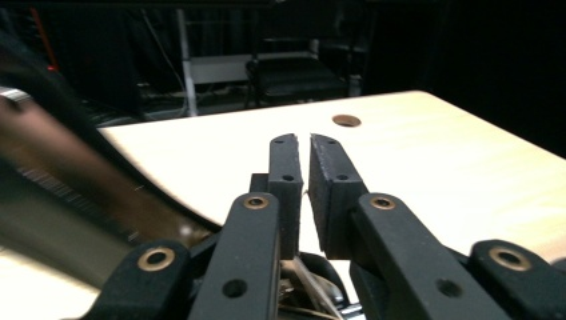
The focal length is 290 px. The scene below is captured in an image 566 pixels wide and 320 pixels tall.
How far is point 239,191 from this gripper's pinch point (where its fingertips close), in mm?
237

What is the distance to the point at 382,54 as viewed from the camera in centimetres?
128.9

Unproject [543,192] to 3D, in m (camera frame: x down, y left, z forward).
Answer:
(0.041, -0.329, 0.363)

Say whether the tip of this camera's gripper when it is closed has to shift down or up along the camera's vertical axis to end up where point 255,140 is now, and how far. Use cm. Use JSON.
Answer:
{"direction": "up", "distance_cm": 3.1}

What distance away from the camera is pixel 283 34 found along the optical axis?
1.196 m

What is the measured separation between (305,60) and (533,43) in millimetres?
882

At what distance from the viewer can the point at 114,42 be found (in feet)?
4.368

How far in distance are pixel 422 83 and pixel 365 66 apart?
0.268 metres

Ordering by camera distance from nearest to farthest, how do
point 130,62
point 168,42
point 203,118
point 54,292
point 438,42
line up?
1. point 54,292
2. point 203,118
3. point 438,42
4. point 130,62
5. point 168,42

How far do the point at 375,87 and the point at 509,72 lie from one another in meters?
0.514

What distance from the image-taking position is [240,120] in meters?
0.482

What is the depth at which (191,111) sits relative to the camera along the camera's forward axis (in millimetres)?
1696

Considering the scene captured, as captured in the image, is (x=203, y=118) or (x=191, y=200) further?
(x=203, y=118)

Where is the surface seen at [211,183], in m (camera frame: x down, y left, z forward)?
(0.028, 0.086, 0.348)

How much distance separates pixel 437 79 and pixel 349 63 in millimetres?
404

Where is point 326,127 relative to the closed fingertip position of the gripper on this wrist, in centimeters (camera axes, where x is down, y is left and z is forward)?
(-5.6, -6.2, 36.9)

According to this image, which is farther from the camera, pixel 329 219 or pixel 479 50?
pixel 479 50

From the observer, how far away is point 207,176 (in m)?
0.358

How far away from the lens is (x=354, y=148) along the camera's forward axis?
1.408ft

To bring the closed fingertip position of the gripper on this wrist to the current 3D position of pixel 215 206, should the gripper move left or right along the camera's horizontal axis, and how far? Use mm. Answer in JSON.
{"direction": "left", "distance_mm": 83}

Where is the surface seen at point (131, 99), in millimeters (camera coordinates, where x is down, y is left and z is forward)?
(-312, 777, 1477)

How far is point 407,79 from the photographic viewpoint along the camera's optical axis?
1347mm

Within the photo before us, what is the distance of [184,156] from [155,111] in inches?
61.43

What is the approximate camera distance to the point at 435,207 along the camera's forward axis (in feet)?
1.087

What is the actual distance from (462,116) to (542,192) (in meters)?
0.222

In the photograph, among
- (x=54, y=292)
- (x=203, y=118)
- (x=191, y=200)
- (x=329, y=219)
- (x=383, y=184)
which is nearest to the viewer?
(x=329, y=219)

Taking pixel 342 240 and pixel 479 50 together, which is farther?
pixel 479 50
